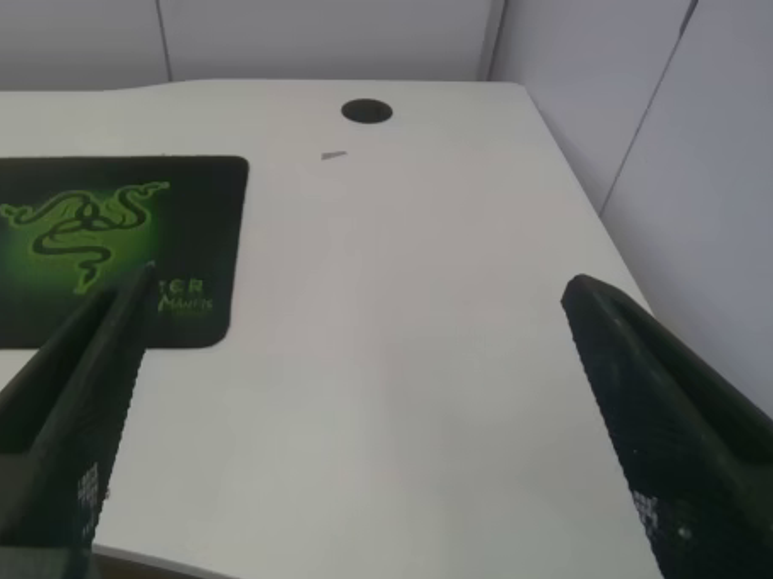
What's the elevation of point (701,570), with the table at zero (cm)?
21.5 centimetres.
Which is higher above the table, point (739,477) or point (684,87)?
Point (739,477).
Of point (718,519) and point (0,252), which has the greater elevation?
Point (718,519).
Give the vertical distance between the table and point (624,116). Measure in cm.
6.7 centimetres.
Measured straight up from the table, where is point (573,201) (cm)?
0.0 centimetres.
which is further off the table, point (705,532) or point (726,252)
Point (705,532).
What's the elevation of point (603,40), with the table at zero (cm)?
10.4 centimetres.
